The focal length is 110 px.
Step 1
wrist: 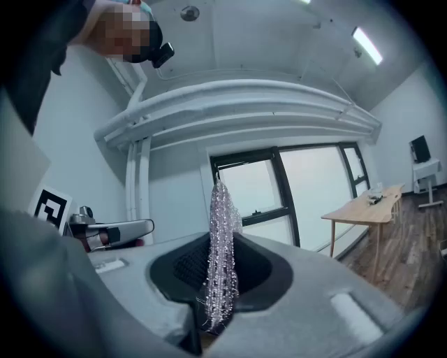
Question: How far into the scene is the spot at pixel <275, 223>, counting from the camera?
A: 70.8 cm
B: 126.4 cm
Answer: B

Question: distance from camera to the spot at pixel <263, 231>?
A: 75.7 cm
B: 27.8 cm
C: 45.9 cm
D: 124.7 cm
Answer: D

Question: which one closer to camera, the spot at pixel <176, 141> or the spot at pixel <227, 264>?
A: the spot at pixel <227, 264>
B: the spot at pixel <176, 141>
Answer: A

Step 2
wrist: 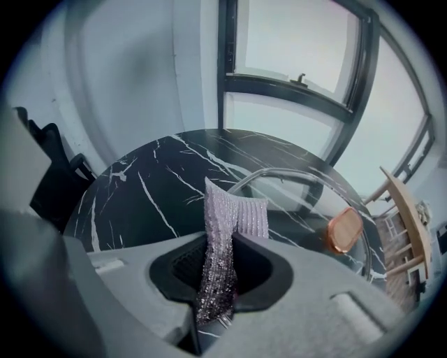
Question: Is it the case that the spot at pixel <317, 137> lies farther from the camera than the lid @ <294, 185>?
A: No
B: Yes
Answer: B

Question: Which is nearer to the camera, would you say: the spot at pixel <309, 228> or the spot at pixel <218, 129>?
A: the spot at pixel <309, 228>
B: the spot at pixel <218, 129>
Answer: A

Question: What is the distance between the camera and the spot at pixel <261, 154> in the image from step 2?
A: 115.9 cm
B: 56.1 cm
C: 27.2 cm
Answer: C

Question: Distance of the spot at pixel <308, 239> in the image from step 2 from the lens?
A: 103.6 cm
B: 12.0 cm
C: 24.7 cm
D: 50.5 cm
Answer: B

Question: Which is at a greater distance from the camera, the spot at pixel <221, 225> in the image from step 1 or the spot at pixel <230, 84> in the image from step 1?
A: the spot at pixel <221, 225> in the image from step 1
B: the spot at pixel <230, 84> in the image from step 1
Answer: B

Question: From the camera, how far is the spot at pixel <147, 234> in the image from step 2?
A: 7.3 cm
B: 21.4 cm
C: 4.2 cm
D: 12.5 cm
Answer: D

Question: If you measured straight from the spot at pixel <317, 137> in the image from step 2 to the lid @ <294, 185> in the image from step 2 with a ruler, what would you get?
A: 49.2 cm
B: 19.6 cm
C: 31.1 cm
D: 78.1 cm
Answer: D

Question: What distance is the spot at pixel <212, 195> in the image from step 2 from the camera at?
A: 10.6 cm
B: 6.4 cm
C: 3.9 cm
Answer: A

